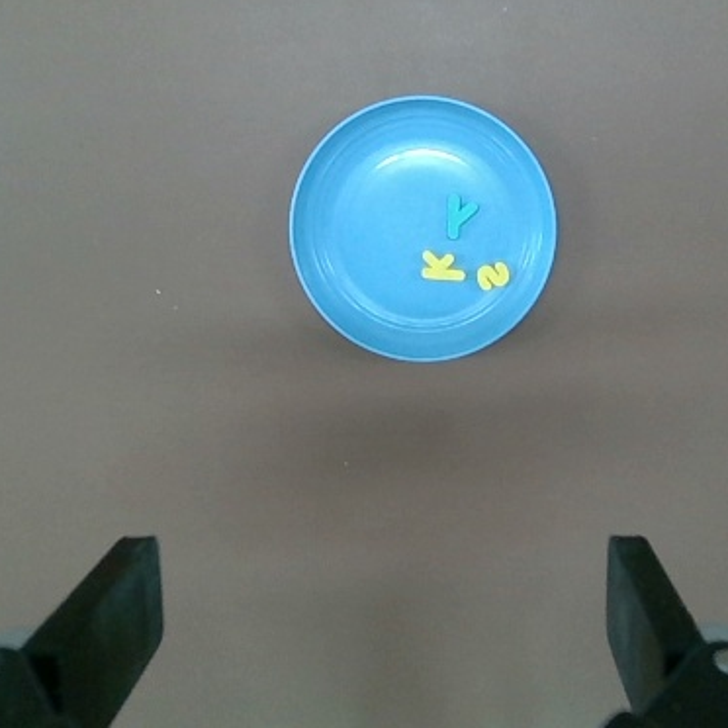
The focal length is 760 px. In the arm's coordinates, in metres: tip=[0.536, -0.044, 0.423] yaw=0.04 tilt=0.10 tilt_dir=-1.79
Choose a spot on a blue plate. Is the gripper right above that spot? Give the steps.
Blue plate: at (390, 210)
Going straight down, the gripper lands at: (434, 247)
Error right in the image: about -0.033 m
Error up in the image: about 0.029 m
Image right, in the arm's axes = (cos(yaw), sin(yaw)) = (cos(0.04), sin(0.04)) = (0.999, 0.040)
Image up, in the arm's axes = (-sin(yaw), cos(yaw)) = (-0.040, 0.999)
Move = error right * image right + error up * image up = -0.033 * (0.999, 0.040) + 0.029 * (-0.040, 0.999) = (-0.034, 0.028) m
Target = tip + move = (0.536, -0.044) + (-0.034, 0.028) = (0.502, -0.016) m
Length of the move = sqrt((-0.034)^2 + 0.028^2) = 0.044 m
Lined up (within 0.02 m)? 0.044 >= 0.02, so no
